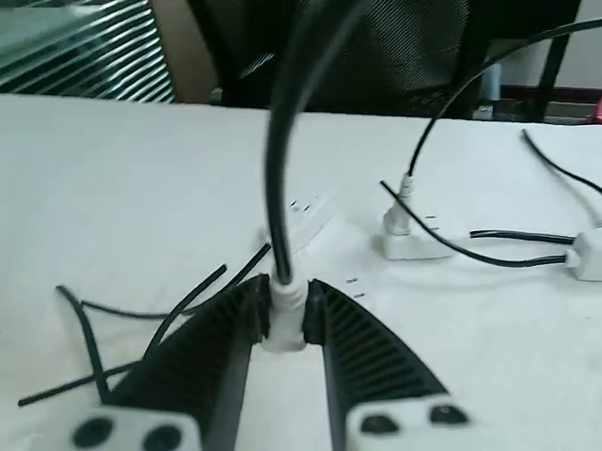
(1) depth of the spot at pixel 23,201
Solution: Approx. 14.2 inches.
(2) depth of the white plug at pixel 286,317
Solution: Approx. 4.9 inches.
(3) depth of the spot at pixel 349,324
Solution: Approx. 4.2 inches.
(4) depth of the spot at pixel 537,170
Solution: Approx. 14.1 inches.
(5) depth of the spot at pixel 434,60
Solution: Approx. 25.7 inches.
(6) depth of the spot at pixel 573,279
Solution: Approx. 10.6 inches.
